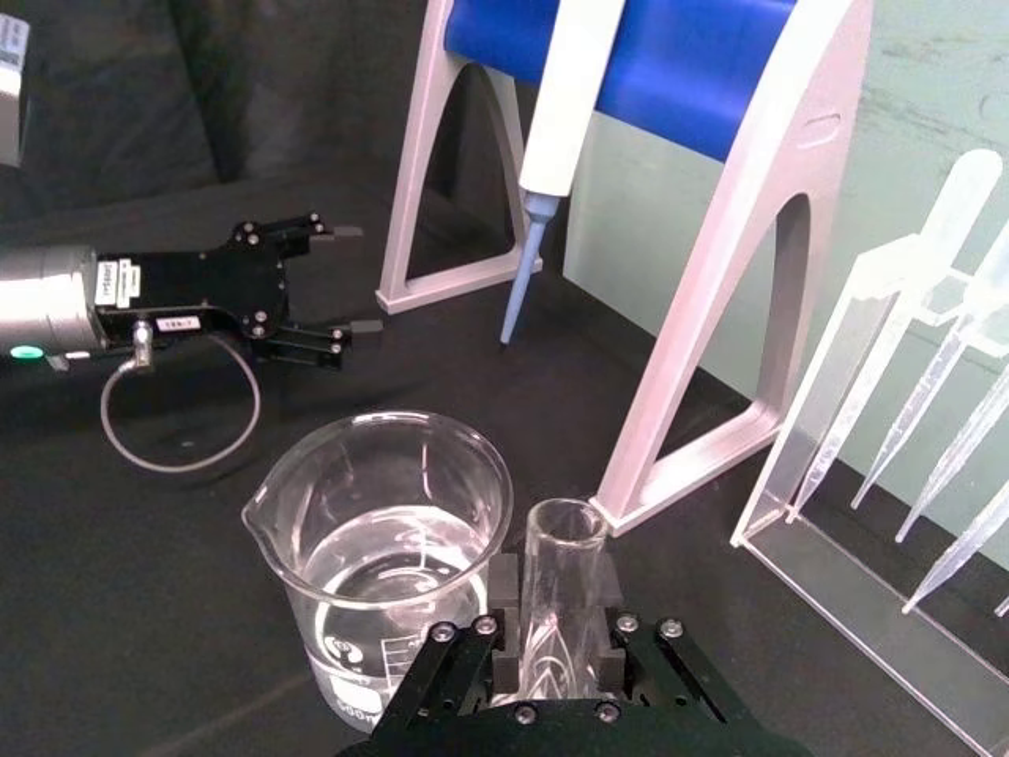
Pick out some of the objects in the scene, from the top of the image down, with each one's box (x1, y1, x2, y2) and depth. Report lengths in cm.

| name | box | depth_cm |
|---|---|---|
| white pipette | [500, 0, 626, 345] | 29.8 |
| white pipette | [788, 150, 1003, 520] | 22.3 |
| white pipette | [895, 366, 1009, 543] | 25.6 |
| glass beaker | [243, 412, 512, 732] | 29.4 |
| white pipette | [902, 481, 1009, 613] | 26.9 |

